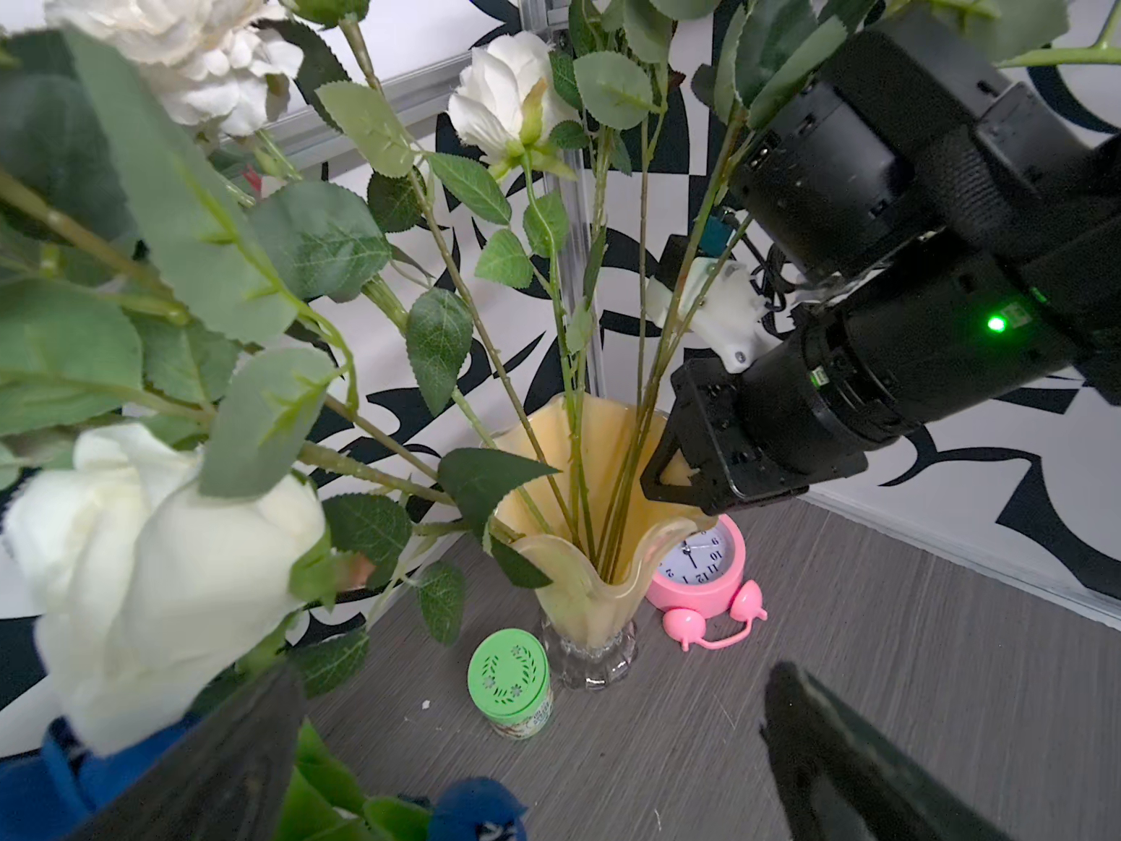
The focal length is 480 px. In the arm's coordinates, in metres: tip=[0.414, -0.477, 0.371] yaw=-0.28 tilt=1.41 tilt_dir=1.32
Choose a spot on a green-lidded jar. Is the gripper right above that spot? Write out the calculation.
Green-lidded jar: pixel (507, 676)
Where the gripper would land: below the picture
Gap right in the picture: about -0.068 m
Gap up in the picture: about 0.157 m
Picture right, in the arm's axes = (cos(yaw), sin(yaw)) = (cos(-0.28), sin(-0.28)) = (0.961, -0.276)
Picture up, in the arm's axes = (-sin(yaw), cos(yaw)) = (0.276, 0.961)
Move = gap right * picture right + gap up * picture up = -0.068 * (0.961, -0.276) + 0.157 * (0.276, 0.961) = (-0.022, 0.170) m
Goal = tip + move = (0.414, -0.477) + (-0.022, 0.170) = (0.392, -0.307) m
Length of the move = sqrt((-0.022)^2 + 0.170^2) = 0.171 m
Lined up (within 0.02 m)? 0.171 >= 0.02, so no
